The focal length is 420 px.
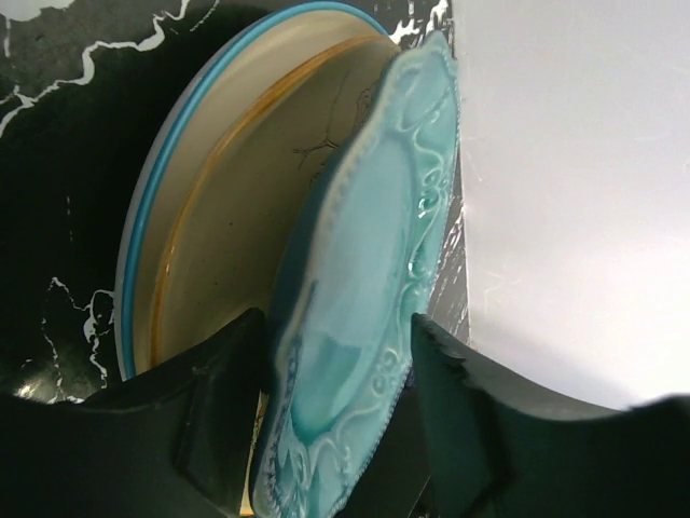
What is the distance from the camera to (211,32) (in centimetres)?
13.4

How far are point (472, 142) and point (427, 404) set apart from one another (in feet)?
1.051

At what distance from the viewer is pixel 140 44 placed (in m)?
0.115

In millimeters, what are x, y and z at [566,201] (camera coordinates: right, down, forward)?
(206, -58, 391)

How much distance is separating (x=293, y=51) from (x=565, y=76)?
24.8cm

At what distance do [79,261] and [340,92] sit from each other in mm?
104

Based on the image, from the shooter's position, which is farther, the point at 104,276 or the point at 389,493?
the point at 389,493

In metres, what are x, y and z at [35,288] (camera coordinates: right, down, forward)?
(-0.081, 0.007, 0.108)

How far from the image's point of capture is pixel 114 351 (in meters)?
0.134

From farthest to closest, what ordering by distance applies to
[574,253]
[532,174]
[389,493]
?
[574,253] → [532,174] → [389,493]

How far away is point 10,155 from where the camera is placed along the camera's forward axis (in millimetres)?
96

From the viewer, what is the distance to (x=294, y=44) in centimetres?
13.2

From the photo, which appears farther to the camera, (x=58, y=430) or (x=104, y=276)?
(x=104, y=276)

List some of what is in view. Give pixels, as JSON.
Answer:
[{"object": "cream plate", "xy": [217, 183]}]

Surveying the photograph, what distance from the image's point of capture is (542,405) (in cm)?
6.7

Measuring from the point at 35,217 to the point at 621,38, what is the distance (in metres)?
0.322

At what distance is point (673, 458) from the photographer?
3.8 centimetres

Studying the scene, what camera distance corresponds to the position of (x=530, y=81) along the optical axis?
312 millimetres
